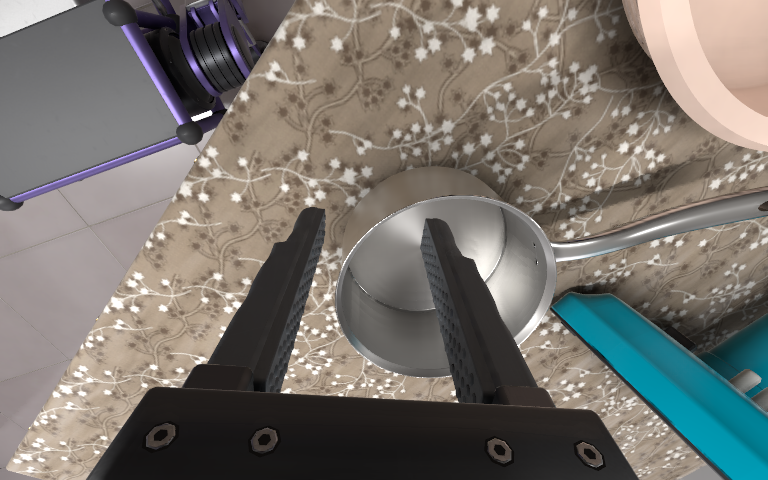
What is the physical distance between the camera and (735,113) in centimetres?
21.5

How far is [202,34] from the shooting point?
18.92 inches

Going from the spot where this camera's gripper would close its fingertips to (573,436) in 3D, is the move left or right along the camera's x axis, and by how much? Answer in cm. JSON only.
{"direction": "right", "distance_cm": 3.7}

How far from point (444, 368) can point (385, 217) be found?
16.7 cm

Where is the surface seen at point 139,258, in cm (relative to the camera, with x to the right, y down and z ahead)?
(-24.0, 1.8, 33.4)

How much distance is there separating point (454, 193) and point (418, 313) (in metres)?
0.18

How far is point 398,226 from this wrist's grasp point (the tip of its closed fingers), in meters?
0.17

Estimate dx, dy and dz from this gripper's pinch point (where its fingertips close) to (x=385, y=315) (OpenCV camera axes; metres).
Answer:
(0.006, 0.086, 0.195)

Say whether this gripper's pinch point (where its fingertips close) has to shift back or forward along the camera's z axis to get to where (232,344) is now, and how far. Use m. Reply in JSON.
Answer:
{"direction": "back", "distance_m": 0.087}

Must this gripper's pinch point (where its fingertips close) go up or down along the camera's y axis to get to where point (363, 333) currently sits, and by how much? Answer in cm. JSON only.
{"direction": "down", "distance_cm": 9.0}

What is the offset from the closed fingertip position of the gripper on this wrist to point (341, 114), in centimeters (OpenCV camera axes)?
(-3.1, -10.0, 11.9)

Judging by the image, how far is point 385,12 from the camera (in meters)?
0.26

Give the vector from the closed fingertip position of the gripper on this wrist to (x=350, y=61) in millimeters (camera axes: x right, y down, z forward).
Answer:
(-22, -136, 102)

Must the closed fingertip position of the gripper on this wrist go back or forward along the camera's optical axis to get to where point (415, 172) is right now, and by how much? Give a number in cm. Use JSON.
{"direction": "forward", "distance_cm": 12.7}

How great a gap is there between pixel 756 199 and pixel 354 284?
330mm

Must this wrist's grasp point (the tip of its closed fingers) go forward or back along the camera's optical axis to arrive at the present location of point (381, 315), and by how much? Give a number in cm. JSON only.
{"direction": "forward", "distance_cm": 19.1}

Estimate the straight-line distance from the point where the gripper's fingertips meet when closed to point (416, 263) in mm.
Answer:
196

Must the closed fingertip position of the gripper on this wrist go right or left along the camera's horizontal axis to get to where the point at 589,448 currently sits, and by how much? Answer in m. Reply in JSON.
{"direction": "right", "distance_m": 0.039}

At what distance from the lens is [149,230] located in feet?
3.67

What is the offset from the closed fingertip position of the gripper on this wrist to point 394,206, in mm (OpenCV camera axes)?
(12, -19, 82)
